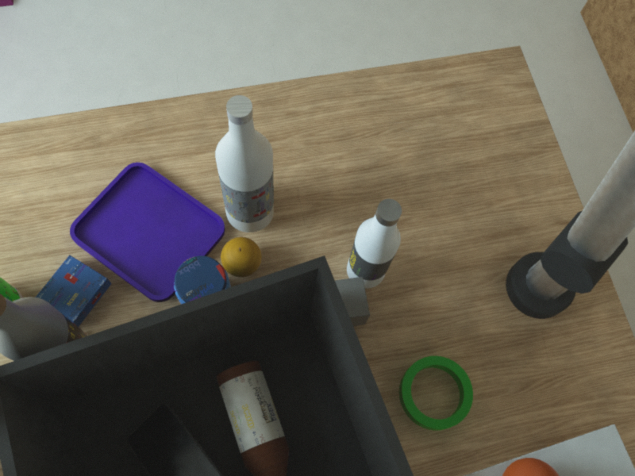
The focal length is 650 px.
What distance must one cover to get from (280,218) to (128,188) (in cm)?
24.7

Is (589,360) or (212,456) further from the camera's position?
(589,360)

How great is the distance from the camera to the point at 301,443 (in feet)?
2.968

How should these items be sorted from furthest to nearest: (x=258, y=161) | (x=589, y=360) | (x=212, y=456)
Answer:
(x=589, y=360), (x=212, y=456), (x=258, y=161)

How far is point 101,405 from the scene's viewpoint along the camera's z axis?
0.908 meters

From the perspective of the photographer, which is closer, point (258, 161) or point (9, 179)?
point (258, 161)

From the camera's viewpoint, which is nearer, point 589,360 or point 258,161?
point 258,161

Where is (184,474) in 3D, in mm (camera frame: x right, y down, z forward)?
(-163, 291, 797)

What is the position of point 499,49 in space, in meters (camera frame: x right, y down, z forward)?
(0.330, -0.341, 1.173)

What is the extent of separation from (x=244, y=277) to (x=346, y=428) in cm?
27.0

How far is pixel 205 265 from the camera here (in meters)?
0.883

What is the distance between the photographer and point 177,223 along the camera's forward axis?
1.014 metres

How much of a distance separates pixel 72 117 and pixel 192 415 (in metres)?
0.530

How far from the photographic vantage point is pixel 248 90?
1.113 m

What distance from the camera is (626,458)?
2.503 ft

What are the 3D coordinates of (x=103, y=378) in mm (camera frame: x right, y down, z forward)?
(-287, 188, 868)

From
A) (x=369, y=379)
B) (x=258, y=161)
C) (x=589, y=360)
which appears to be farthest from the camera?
(x=589, y=360)

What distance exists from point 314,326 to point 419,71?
1.638 ft

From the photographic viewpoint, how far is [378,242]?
2.766 ft

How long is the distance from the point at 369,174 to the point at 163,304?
38.9cm

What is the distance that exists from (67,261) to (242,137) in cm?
36.0

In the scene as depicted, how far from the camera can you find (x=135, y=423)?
0.902 metres

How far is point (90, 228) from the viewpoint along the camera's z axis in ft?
3.291
